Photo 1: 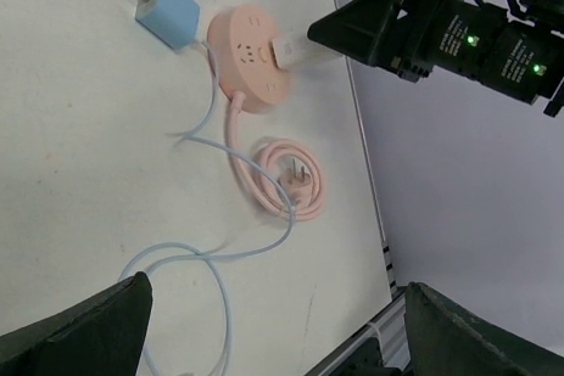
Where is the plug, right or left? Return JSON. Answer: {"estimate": "left"}
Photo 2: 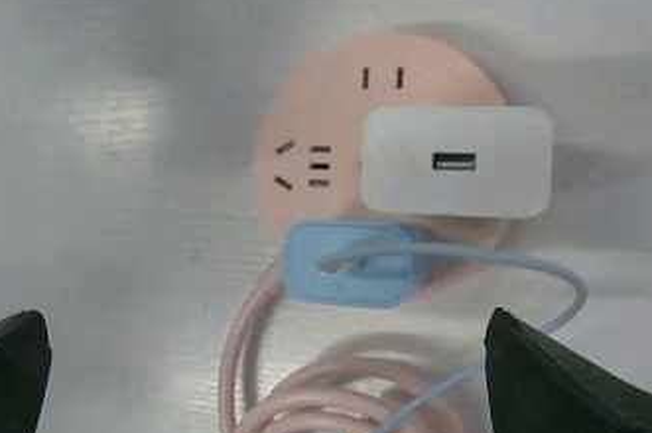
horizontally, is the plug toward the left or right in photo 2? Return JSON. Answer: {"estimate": "right"}
